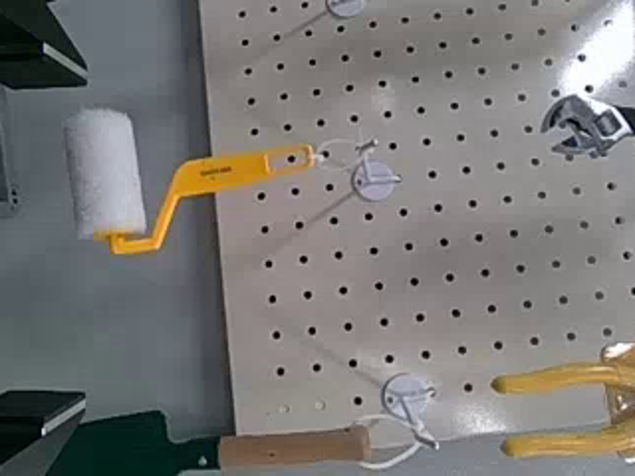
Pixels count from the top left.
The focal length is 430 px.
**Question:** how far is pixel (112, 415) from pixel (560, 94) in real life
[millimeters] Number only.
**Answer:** 477

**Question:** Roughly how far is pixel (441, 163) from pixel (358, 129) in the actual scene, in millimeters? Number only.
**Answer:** 76

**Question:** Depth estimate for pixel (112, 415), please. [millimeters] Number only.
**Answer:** 362

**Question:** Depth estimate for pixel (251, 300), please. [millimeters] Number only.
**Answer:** 348

